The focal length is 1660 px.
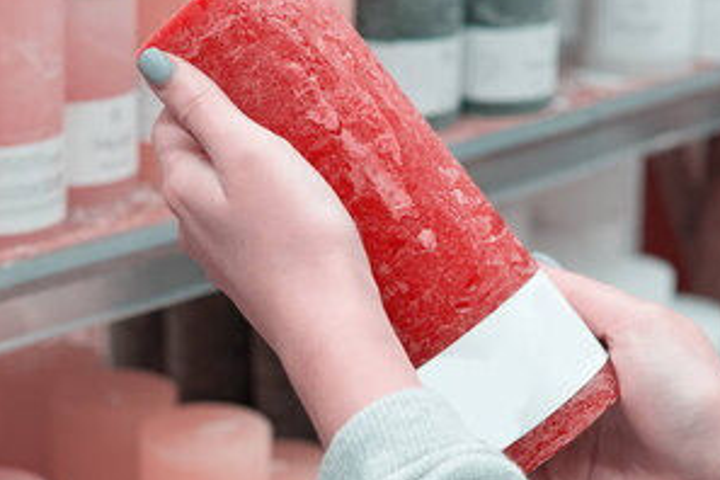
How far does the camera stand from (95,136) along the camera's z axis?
1.02 metres

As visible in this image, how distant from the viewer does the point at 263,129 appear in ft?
2.41

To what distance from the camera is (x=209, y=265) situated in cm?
77

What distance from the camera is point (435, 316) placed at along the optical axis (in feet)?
2.54

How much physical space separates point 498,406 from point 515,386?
1 cm

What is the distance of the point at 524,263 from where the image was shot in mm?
795

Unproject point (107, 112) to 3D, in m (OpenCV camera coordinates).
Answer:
(-0.16, -0.08, 1.02)

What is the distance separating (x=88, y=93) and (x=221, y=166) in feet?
1.04

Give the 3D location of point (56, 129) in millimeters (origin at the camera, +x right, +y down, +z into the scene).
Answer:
(-178, -65, 970)

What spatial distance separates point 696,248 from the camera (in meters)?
1.65

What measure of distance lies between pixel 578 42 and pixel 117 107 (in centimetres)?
51

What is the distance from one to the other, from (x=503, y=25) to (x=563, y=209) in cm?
41

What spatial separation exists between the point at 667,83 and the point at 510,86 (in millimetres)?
198

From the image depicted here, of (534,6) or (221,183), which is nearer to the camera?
(221,183)

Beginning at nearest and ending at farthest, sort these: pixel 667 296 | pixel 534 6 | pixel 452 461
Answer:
pixel 452 461
pixel 534 6
pixel 667 296

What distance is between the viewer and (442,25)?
116 cm

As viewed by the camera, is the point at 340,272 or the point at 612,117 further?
the point at 612,117

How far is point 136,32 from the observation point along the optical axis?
3.44 ft

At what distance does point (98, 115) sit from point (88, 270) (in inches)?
4.1

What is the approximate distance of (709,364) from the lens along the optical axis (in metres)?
0.90

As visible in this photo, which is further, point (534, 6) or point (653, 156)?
point (653, 156)

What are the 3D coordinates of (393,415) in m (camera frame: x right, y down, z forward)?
(0.01, 0.07, 0.68)

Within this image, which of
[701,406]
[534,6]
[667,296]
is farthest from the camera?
[667,296]
